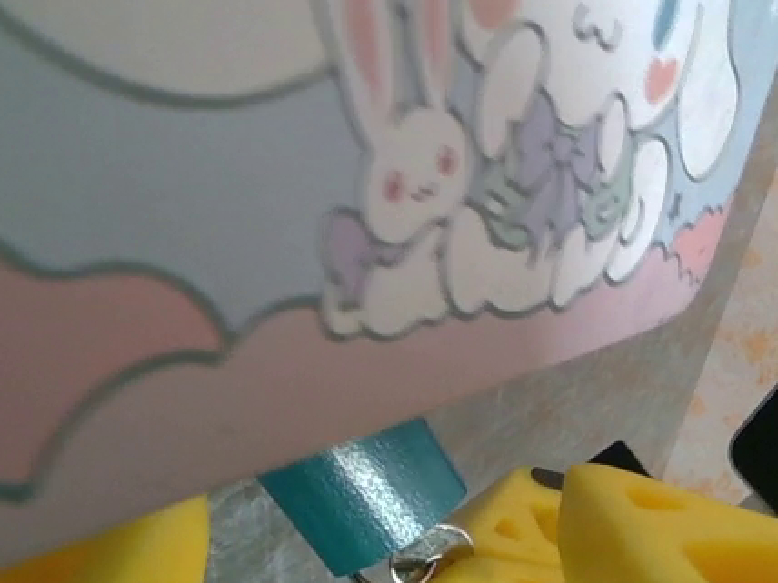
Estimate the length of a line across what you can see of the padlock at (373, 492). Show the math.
Real size ≈ 2.4 cm
Edges: (298, 530), (446, 456)
Size in pixels = √((446 − 298)² + (530 − 456)²) = 165 px
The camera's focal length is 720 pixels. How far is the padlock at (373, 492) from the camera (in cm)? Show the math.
Depth = focal length × real size / size in pixels = 720 × 2.4 / 165 = 10.5 cm
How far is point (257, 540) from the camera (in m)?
0.183
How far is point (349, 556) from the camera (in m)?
0.100
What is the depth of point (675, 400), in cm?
52.0
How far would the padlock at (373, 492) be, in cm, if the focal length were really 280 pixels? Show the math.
Depth = focal length × real size / size in pixels = 280 × 2.4 / 165 = 4.1 cm
